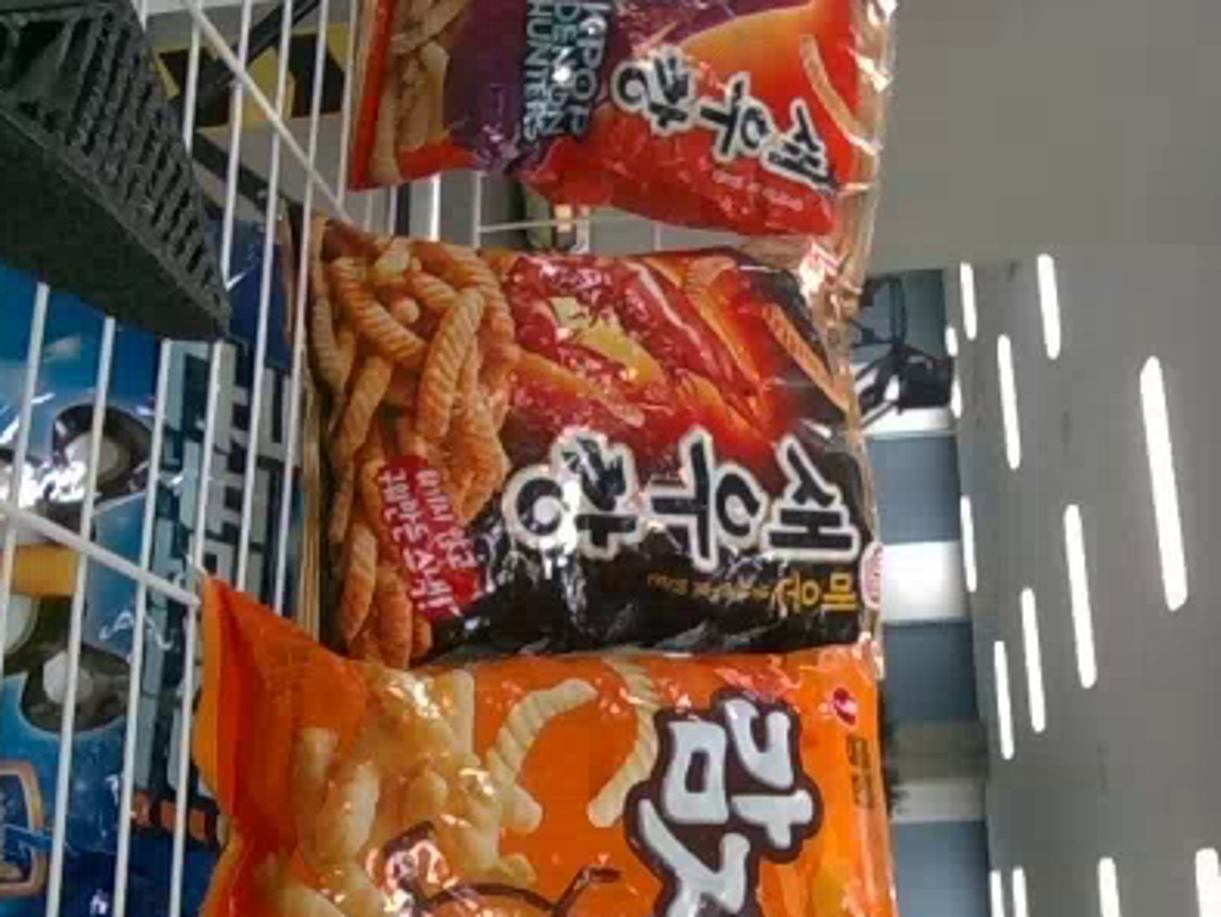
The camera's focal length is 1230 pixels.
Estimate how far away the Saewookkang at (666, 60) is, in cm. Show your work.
Real span ≈ 20.6 cm
Endpoints: (361, 48), (890, 70)
Span in pixels = sqrt((890 - 361)^2 + (70 - 48)^2) = 529 px
Depth = focal length * real span / span in pixels = 1230 * 20.6 / 529 = 47.9 cm
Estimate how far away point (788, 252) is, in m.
0.46
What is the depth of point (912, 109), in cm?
201.0
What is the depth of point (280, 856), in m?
0.30
